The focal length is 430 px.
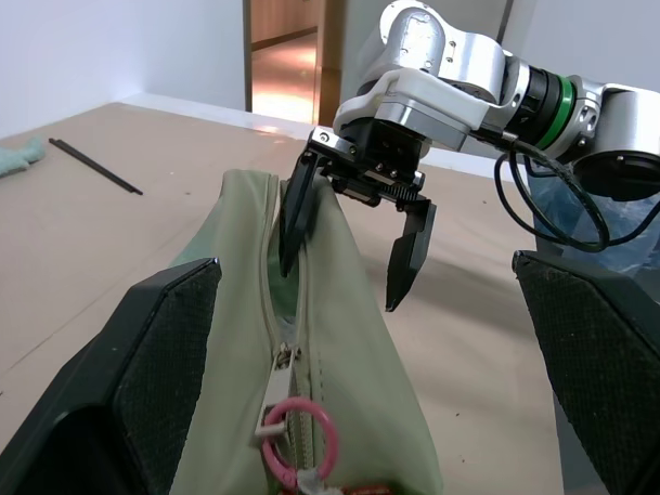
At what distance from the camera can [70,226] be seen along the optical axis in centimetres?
44.4

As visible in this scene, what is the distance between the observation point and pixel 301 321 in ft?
0.695

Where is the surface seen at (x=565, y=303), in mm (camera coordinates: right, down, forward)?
(46, 11, 81)

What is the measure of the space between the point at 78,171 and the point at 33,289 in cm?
23.5

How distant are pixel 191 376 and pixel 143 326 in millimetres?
20

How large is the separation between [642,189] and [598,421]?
302mm

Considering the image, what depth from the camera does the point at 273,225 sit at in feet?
0.817

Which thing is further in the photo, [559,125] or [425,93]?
[559,125]

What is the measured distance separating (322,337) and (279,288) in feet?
0.157

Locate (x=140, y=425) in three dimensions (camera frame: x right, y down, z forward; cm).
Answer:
(-2.8, 2.7, 6.3)

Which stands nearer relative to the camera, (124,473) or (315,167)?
(124,473)

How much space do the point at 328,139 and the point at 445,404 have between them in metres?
0.201

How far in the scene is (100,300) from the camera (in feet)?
1.171

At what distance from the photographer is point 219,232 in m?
0.231

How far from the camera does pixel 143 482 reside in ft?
0.212

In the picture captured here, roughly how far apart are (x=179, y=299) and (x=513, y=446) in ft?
0.898

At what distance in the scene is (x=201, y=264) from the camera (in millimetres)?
97

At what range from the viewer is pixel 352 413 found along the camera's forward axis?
181mm

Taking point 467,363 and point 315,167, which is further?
point 467,363

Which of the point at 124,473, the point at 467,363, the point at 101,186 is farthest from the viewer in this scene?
the point at 101,186

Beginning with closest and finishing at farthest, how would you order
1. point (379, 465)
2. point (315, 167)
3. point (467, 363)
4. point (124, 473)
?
point (124, 473)
point (379, 465)
point (315, 167)
point (467, 363)

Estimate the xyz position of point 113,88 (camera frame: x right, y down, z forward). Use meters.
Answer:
(-0.407, -0.301, 0.797)

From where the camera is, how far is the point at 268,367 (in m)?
0.202
